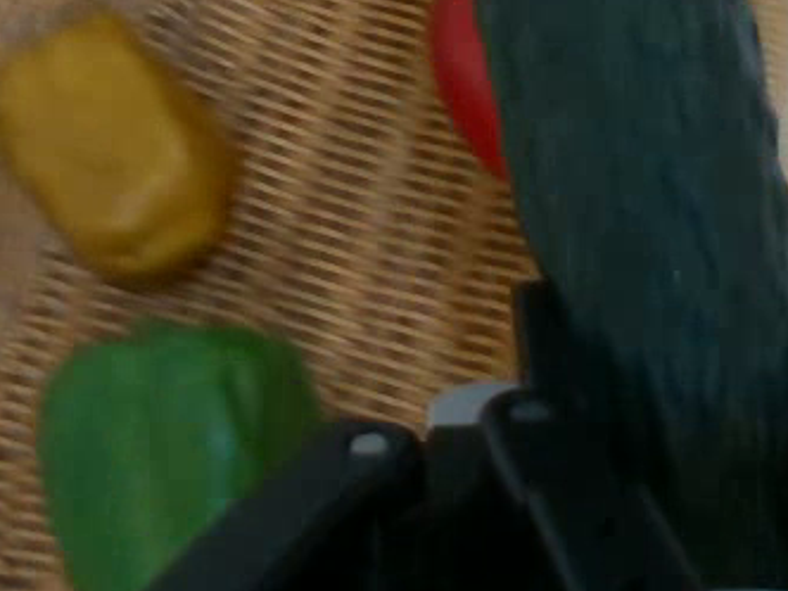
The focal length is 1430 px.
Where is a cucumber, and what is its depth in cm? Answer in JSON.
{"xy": [656, 207], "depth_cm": 15.8}
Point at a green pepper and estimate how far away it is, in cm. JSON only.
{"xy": [164, 421], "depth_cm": 36.6}
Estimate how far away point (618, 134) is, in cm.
15.9
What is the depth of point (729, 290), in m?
0.157
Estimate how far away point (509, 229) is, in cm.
42.6
